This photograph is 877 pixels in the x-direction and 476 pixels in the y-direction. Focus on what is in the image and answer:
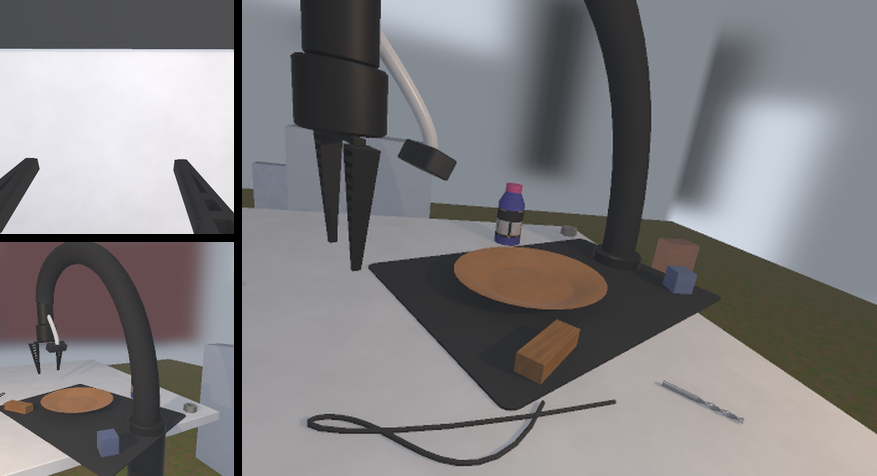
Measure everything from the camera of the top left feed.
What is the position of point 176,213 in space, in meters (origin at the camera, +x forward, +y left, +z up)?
(0.202, -0.061, -0.098)

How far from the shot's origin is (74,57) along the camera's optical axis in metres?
0.144

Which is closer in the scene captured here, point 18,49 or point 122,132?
point 18,49

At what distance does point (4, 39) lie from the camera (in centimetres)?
14.0

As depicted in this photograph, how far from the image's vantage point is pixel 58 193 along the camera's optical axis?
19.8cm

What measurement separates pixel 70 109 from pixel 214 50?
115mm

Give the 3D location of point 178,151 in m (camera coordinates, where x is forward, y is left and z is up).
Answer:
(0.172, -0.053, -0.029)

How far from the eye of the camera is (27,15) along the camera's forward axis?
133 millimetres

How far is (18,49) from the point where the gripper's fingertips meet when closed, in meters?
0.103

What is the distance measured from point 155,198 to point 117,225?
0.054 metres

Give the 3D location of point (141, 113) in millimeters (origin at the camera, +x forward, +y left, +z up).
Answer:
(159, -19, 3)

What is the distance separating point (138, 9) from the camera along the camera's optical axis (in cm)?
12.7

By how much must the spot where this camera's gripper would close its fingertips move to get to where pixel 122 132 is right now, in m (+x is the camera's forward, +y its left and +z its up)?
(0.059, -0.011, 0.013)

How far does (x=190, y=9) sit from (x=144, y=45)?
1.41 inches

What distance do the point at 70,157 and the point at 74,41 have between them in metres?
0.097

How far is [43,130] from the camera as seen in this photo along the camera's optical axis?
170 millimetres

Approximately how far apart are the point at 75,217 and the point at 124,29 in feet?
0.611

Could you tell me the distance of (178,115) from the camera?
15.8 cm

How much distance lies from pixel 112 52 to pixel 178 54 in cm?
4.6

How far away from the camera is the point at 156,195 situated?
0.635ft

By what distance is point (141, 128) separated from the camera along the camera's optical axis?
16.5 cm
